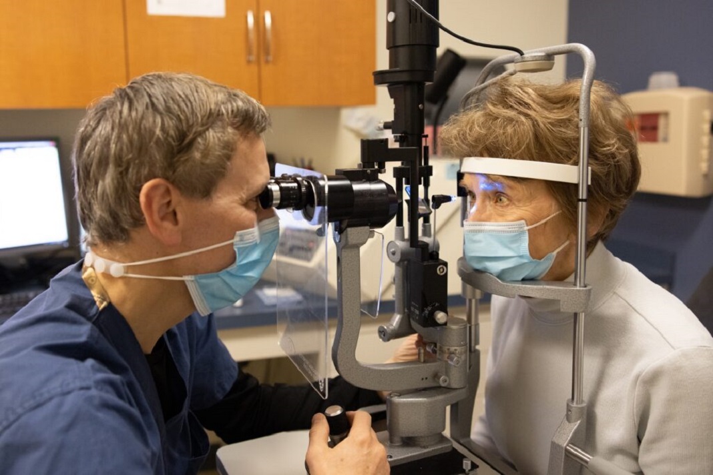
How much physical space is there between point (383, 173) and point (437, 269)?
0.18 m

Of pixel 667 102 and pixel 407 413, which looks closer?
pixel 407 413

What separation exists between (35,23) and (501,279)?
175 cm

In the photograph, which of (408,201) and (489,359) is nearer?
(408,201)

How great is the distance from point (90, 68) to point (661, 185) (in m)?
2.08

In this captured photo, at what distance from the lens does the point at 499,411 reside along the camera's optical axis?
1.26 meters

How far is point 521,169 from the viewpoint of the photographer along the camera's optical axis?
41.2 inches

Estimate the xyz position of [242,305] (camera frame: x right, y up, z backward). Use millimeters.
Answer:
(-380, -228, -2084)

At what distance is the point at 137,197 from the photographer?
3.03ft

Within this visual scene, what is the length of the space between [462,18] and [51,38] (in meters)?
1.75

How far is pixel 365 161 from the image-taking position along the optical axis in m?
0.99

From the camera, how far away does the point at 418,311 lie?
1.03 metres

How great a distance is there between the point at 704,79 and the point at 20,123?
258cm

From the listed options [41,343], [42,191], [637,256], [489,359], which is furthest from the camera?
[637,256]

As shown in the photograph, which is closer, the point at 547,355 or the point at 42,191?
the point at 547,355

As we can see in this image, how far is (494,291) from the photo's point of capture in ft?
3.45

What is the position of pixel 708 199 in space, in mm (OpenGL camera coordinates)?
(1292, 138, -2291)

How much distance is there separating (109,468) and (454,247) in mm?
1421

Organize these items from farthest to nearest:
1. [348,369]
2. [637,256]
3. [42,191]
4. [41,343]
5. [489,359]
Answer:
[637,256] > [42,191] > [489,359] > [348,369] > [41,343]

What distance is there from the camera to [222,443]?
277 cm

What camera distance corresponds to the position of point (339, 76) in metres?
2.36

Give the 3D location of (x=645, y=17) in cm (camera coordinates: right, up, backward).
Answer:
(118, 90, -254)

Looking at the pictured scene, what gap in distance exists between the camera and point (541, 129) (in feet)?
3.50
